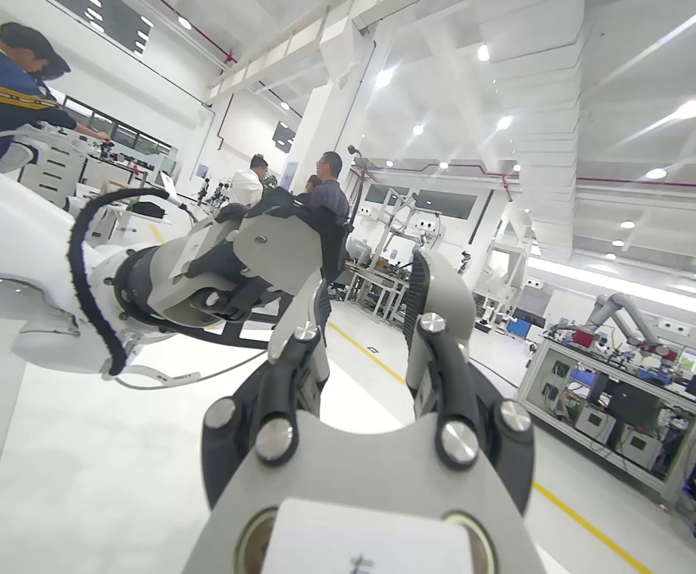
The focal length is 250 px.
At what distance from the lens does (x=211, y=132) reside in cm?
626.5

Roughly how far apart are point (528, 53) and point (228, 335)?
4.78 m

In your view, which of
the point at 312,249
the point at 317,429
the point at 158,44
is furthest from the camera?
the point at 158,44

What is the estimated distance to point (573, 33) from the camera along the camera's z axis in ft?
9.38

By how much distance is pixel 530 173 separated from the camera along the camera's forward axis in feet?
15.51

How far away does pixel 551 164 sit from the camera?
14.230ft

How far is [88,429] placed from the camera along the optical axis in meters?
0.33

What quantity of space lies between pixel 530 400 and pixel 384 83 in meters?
5.82

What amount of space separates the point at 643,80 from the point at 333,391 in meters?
5.12

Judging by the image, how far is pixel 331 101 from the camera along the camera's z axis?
4.26m

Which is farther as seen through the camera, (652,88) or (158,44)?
(158,44)

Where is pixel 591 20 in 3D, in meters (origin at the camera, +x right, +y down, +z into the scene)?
(2.703, -3.021, 2.917)

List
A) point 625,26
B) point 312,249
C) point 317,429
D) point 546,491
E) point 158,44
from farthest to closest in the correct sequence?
point 158,44, point 625,26, point 546,491, point 312,249, point 317,429

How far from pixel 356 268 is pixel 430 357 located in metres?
4.30

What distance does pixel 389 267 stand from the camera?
182.39 inches

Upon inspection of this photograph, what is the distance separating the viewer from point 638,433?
2.20 m

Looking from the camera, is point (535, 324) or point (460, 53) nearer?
point (460, 53)

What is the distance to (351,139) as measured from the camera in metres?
4.53

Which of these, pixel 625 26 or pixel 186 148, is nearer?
pixel 625 26

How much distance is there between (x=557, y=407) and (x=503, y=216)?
15.952 ft

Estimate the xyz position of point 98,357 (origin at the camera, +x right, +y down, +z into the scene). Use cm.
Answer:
(-20.8, 6.9, 18.6)

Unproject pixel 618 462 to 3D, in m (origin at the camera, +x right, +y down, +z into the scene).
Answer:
(2.231, 1.733, 2.155)

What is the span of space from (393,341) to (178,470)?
3273mm
